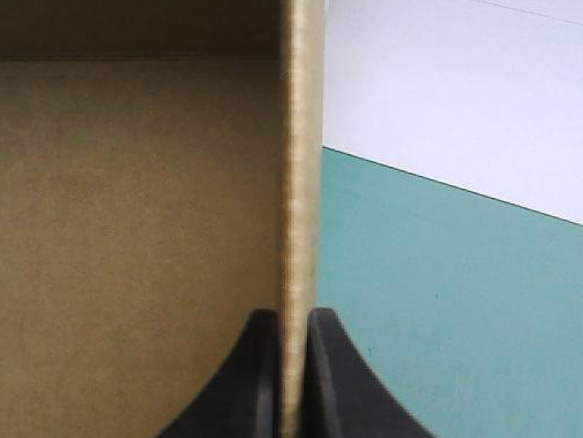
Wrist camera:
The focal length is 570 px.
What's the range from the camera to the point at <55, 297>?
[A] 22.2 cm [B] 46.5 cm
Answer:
A
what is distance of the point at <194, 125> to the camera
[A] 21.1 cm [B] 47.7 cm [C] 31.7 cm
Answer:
A
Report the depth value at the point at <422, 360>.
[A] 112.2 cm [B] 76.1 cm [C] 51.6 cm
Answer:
C
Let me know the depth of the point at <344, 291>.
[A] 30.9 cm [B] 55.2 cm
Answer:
B
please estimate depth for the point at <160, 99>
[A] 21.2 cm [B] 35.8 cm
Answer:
A
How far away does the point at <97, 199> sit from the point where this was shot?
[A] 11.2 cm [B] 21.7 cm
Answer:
B
